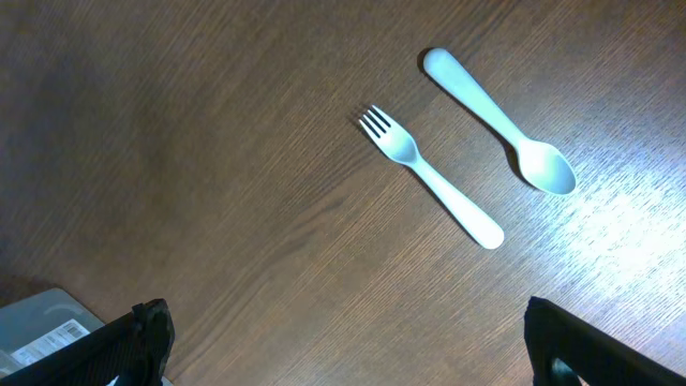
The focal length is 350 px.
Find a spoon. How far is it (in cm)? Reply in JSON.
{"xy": [547, 169], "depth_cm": 28.4}
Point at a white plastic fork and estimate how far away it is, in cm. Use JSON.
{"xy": [389, 135], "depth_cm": 29.1}
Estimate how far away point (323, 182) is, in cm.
30.7
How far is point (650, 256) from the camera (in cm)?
29.4
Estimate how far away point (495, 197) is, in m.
0.297
